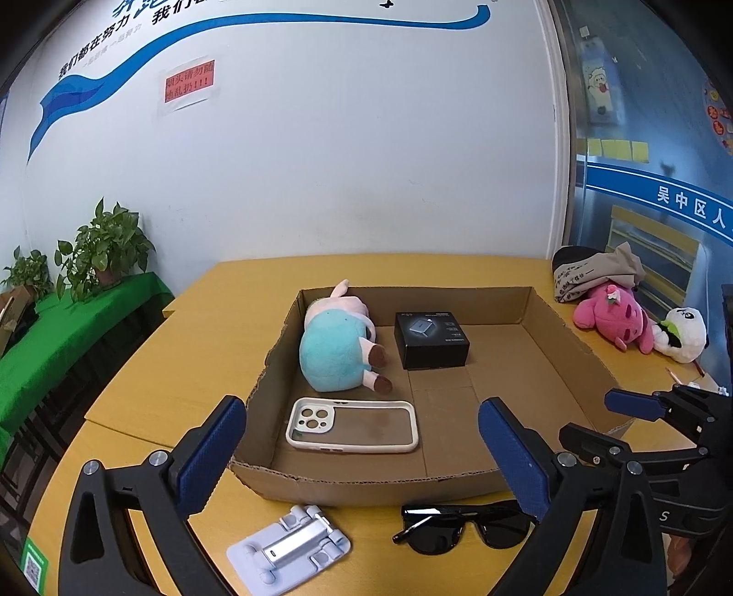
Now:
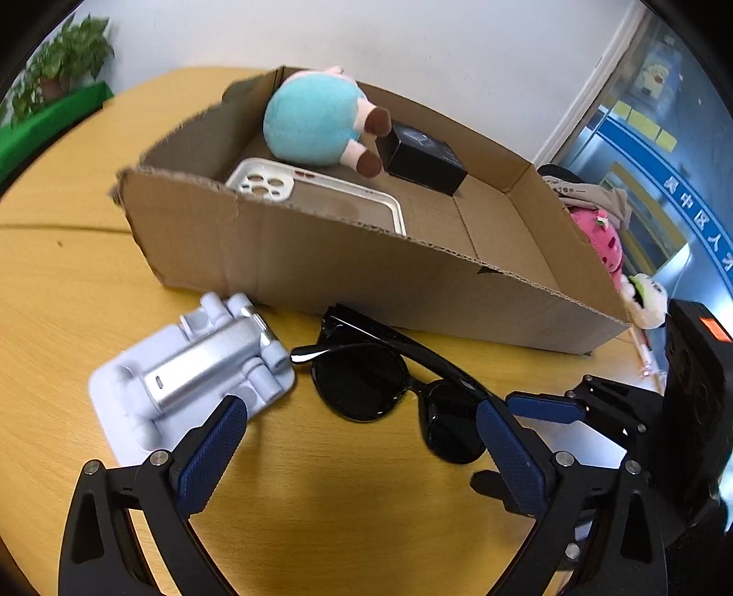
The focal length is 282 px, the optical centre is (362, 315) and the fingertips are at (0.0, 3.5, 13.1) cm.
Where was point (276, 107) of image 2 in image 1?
[305, 358]
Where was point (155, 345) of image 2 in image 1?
[266, 533]
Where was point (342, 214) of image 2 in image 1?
[372, 429]
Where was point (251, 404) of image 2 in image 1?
[325, 560]
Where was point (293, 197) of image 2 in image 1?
[336, 424]
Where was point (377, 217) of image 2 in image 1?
[400, 422]
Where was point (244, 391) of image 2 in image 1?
[321, 554]
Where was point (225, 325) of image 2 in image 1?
[307, 523]
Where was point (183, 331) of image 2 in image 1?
[282, 526]
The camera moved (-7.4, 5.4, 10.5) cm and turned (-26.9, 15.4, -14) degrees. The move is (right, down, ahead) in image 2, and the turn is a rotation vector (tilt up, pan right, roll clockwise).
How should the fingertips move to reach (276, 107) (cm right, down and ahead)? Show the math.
Same point in image 1: (305, 358)
Lens distortion: too large to triangulate
Estimated depth: about 18.5 cm
Right of the camera: about -7.4 cm
Down from the camera: about -17.9 cm
From the fingertips = (right, down, depth) - fingertips = (-7.4, -17.9, 18.5) - (0.0, 3.5, 13.1) = (-7.4, -21.4, 5.4) cm
Is that point where the fingertips would close? no
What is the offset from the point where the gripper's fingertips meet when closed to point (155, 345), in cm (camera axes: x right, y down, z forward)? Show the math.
Same point in image 1: (266, 533)
Lens distortion: too large to triangulate
Estimated depth: about 11.5 cm
Right of the camera: about -10.6 cm
Down from the camera: about 1.5 cm
From the fingertips = (right, down, depth) - fingertips = (-10.6, 1.5, 11.5) - (0.0, 3.5, 13.1) = (-10.6, -2.0, -1.6) cm
Is that point where the fingertips would close? no
